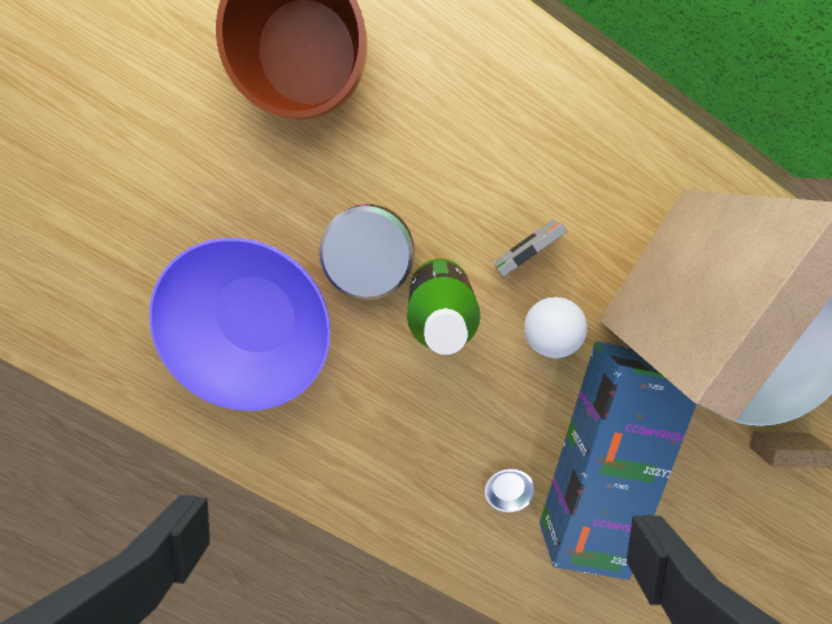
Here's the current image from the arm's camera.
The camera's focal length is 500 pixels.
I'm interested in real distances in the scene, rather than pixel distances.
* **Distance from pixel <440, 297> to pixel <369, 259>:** 10 cm
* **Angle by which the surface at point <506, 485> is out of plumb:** 90°
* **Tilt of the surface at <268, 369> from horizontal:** 34°
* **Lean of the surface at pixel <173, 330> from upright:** 40°
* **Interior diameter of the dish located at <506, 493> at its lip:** 5 cm
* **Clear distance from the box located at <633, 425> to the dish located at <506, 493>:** 2 cm
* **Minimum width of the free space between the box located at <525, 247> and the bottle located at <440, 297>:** 3 cm
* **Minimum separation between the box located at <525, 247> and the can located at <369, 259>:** 8 cm
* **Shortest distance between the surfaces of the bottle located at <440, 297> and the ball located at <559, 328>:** 5 cm
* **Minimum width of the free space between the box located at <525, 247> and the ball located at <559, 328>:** 4 cm
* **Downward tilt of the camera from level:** 74°
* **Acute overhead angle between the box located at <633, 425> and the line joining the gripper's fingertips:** 81°
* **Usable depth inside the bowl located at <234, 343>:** 4 cm
